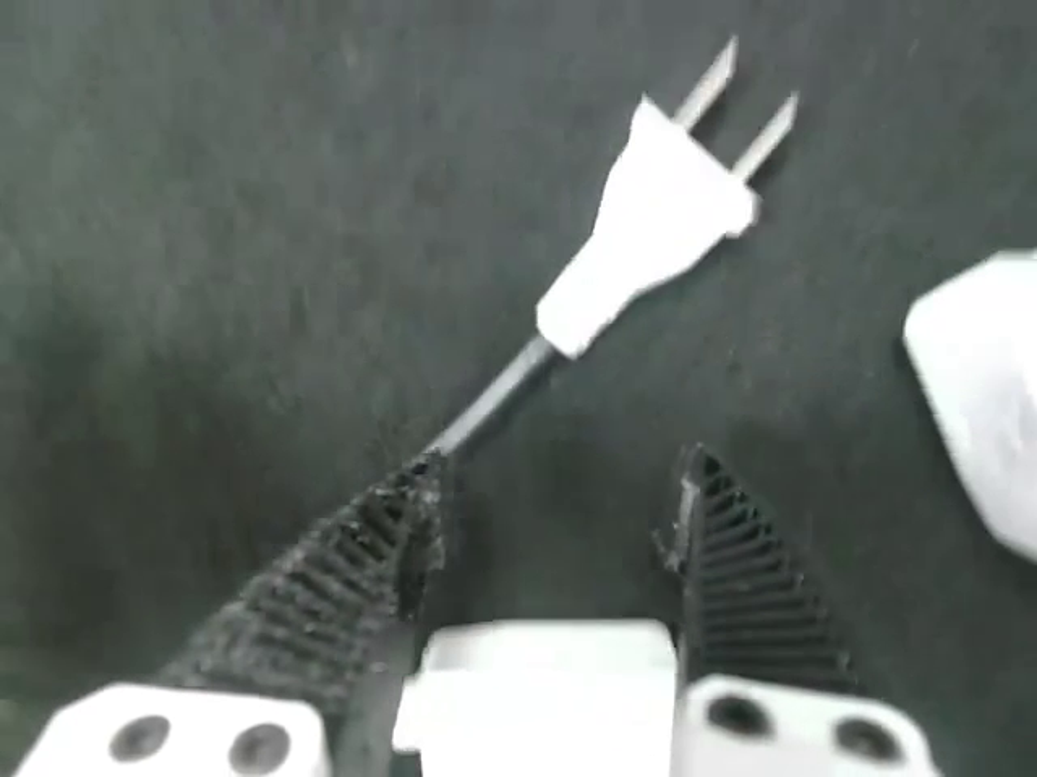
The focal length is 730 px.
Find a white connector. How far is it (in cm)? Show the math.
Pixel: (671, 201)
Edges: (608, 176), (725, 235)
Size in pixels = √((725 − 608)² + (235 − 176)²) = 131 px
Actual size ≈ 2.3 cm
Depth = focal length × actual size / size in pixels = 730 × 2.3 / 131 = 12.8 cm
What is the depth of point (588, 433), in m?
0.142
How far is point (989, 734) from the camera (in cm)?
14.9
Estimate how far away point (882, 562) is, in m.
0.143
